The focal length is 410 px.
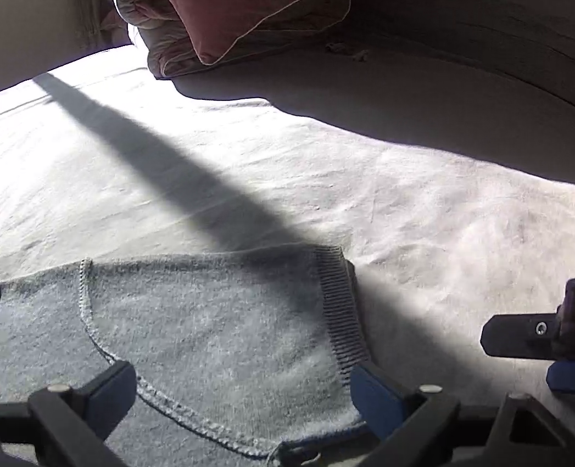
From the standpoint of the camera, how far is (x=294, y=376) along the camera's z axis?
20.5cm

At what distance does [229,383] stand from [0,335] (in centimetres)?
17.0

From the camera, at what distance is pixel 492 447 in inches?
2.53

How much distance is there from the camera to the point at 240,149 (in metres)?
0.423

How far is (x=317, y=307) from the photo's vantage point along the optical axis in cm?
24.5

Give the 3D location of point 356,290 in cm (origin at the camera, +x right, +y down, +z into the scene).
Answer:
(4.4, 3.5, 25.8)

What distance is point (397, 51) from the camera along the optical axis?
0.703 m

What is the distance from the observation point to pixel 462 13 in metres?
0.622

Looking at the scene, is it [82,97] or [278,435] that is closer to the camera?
[278,435]

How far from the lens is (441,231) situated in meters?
0.303

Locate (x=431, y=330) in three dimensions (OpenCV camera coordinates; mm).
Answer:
(86, 55, 227)

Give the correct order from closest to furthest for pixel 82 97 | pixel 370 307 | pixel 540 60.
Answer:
pixel 370 307
pixel 540 60
pixel 82 97

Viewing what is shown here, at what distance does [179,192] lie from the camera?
14.33 inches

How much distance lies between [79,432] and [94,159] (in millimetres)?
439

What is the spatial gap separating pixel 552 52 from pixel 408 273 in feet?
1.720

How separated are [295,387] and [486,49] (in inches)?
26.43

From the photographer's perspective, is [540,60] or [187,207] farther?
[540,60]

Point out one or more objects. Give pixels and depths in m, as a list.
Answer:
- pale bedsheet (410, 191): 0.348 m
- ribbed cuff (339, 306): 0.244 m
- padded headboard (547, 21): 0.490 m
- grey knitted short-sleeved sweater (212, 333): 0.234 m
